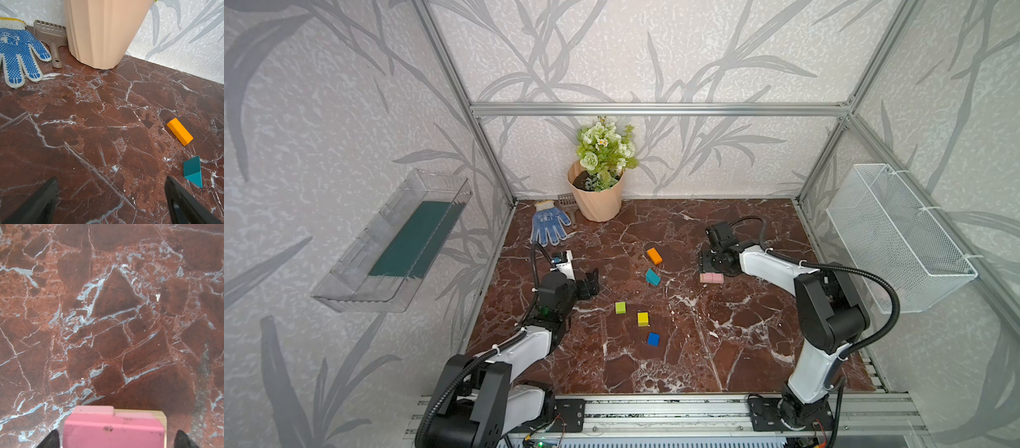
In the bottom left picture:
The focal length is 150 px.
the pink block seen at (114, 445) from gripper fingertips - 0.4 cm.
